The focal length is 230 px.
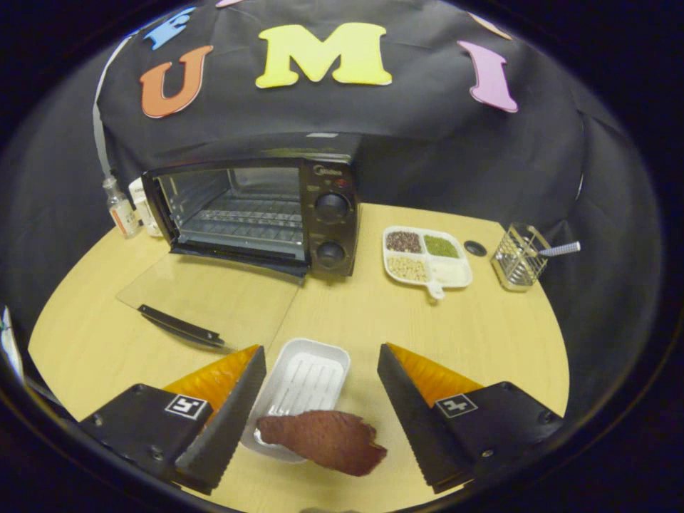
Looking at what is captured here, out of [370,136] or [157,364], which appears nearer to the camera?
[157,364]

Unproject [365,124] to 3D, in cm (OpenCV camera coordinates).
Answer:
(6.6, -38.2, 48.4)

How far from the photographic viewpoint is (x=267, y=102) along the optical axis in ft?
1.461

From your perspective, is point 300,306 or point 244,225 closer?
point 300,306

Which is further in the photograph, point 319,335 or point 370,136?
point 370,136

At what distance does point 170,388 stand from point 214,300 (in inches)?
9.97

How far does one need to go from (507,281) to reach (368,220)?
330 mm

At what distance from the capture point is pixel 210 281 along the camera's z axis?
327mm

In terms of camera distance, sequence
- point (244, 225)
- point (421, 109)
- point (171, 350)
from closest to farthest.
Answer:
point (171, 350), point (244, 225), point (421, 109)

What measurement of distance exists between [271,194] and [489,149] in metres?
0.615

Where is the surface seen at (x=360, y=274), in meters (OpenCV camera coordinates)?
(0.030, 0.033, 0.360)

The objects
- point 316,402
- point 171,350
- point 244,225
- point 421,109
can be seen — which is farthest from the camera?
point 421,109

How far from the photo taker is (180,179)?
31.4 centimetres

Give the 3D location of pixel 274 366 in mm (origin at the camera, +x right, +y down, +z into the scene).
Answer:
(-64, 124, 193)

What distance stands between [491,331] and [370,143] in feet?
1.772

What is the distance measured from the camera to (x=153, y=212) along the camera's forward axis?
0.954 ft

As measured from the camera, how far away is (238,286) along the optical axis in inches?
12.77

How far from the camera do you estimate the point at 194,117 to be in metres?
0.443

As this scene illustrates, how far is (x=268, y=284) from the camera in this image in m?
0.333

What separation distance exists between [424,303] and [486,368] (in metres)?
0.148

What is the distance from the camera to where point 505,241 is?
1.183 feet

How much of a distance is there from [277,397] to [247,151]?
0.351m

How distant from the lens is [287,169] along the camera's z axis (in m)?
0.230
